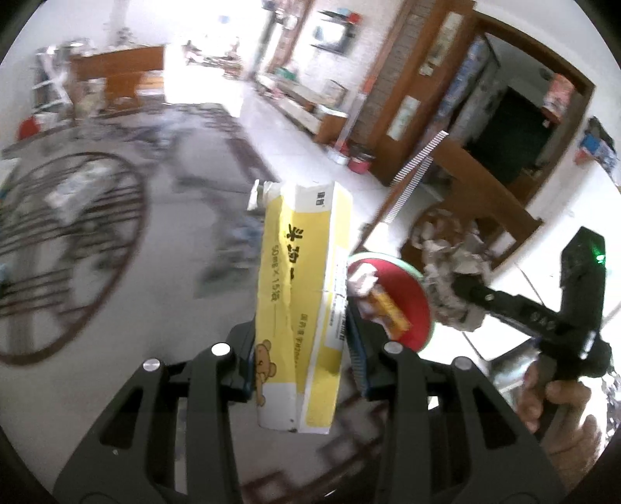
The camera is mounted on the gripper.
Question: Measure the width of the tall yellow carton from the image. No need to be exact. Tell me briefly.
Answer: About 3 cm.

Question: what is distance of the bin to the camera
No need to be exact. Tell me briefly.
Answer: About 48 cm from the camera.

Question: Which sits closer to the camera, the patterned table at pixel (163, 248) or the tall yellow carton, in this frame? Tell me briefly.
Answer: Going with the tall yellow carton.

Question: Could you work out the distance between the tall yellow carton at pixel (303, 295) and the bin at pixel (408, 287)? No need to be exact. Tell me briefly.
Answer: They're about 45 cm apart.

